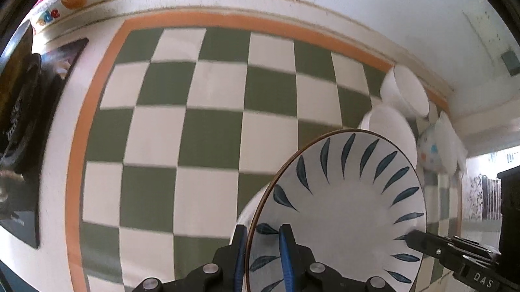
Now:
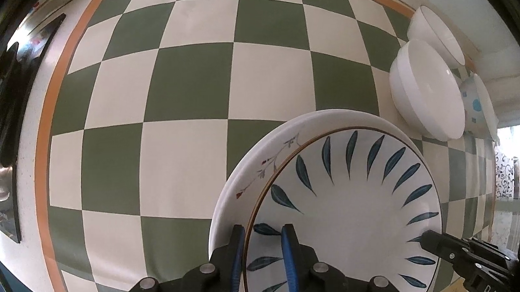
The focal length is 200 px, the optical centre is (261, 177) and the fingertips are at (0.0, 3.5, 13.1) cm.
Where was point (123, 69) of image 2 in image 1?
[155, 118]
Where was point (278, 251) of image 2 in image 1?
[276, 250]
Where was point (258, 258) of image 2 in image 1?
[258, 257]
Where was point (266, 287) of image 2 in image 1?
[266, 285]
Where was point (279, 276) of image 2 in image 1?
[277, 275]
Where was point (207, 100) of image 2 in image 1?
[224, 155]
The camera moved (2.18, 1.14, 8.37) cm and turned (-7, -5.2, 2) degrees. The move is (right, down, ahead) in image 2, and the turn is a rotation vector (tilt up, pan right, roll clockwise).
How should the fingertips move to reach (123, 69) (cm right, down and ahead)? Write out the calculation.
In image 1: (155, 118)
Lens distortion: too large to triangulate
Depth by eye ~ 14.6 cm
Right of the camera ~ -14.3 cm
Down from the camera ~ -11.2 cm
From the fingertips = (right, down, depth) - fingertips = (-14.3, -11.2, 14.6) - (0.0, 3.5, 13.1) = (-14.3, -14.7, 1.5) cm
Between the fingers? no
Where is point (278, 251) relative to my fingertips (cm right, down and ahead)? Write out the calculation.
In image 1: (276, 250)
Lens distortion: too large to triangulate
Depth by eye ~ 12.7 cm
Right of the camera ~ 1.1 cm
Down from the camera ~ 5.0 cm
From the fingertips = (right, down, depth) - fingertips = (1.1, 5.0, 12.7) - (0.0, 3.5, 13.1) = (1.1, 1.5, -0.4) cm
Between the fingers? maybe
